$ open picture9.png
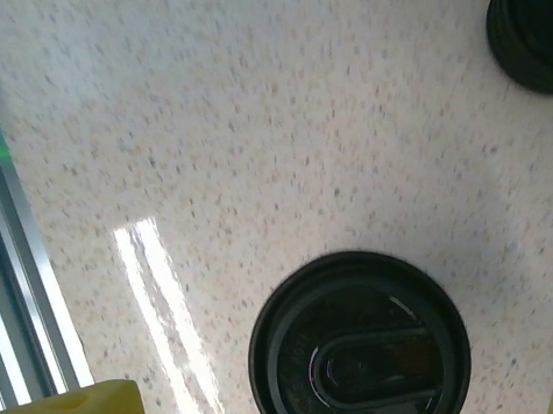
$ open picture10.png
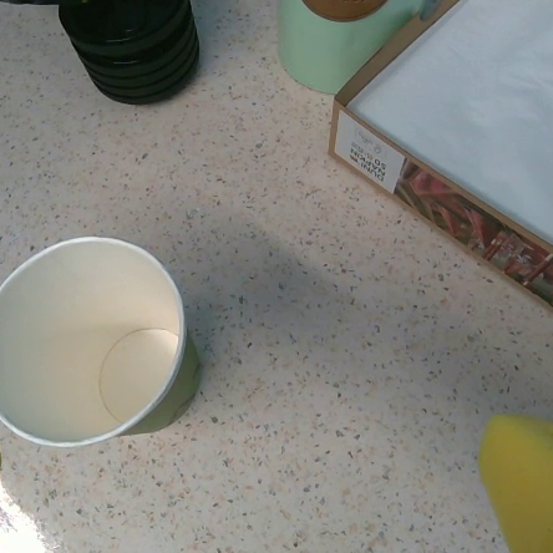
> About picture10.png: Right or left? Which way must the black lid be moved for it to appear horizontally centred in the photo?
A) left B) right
B) right
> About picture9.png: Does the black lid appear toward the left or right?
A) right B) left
A) right
